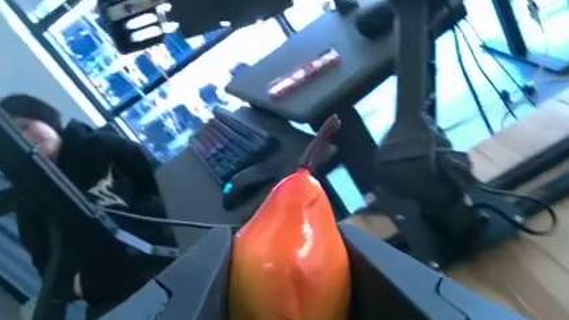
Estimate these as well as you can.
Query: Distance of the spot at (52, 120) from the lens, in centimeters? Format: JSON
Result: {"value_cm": 121.3}
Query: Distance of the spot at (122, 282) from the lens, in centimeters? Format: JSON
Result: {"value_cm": 49.3}
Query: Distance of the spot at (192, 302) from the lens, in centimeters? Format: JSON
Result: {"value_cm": 6.5}
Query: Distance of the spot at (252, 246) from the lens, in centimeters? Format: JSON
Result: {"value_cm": 9.1}
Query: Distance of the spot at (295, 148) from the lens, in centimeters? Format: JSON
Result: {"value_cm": 87.9}
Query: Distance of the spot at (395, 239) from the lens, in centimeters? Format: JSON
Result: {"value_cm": 60.5}
